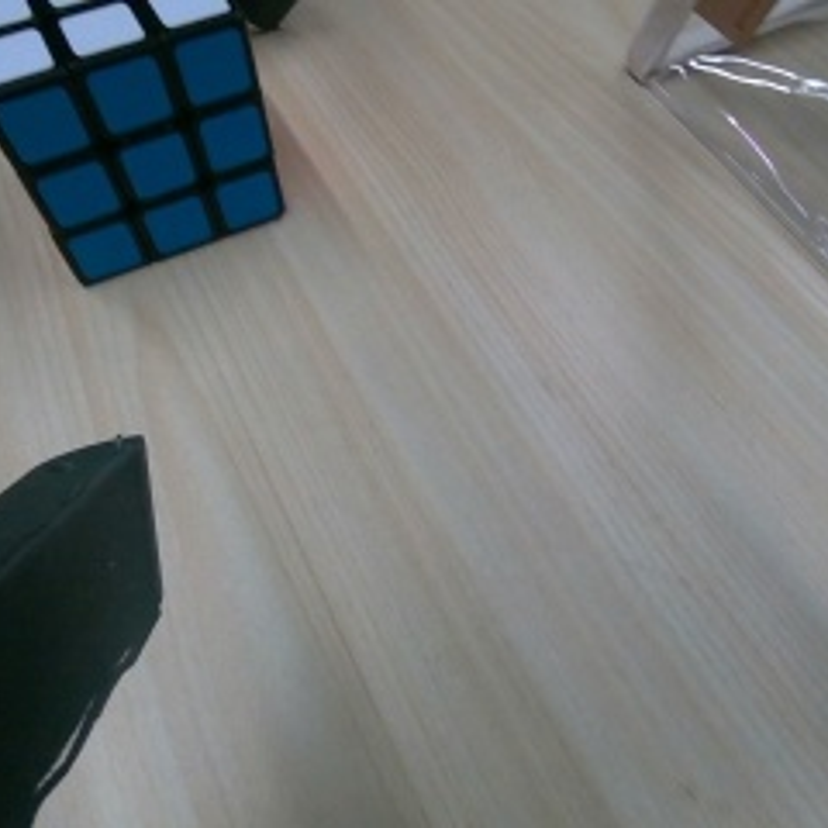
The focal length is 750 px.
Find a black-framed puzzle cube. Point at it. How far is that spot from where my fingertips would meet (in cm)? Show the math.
Where the fingertips would meet: pixel (492, 457), depth: about 11.2 cm
Black-framed puzzle cube: pixel (112, 81), depth: about 15.1 cm
Forward = object depth - fingertip depth = 15.1 - 11.2 = 3.9 cm
Right of the fingertips: about -7.4 cm
Down from the fingertips: about -7.4 cm
Straight-line distance = sqrt(forward^2 + right^2 + down^2) = sqrt(3.9^2 + (-7.4)^2 + (-7.4)^2) = 11.2 cm
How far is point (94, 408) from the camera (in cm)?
17.3
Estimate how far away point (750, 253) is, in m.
0.20
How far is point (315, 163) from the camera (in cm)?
21.6
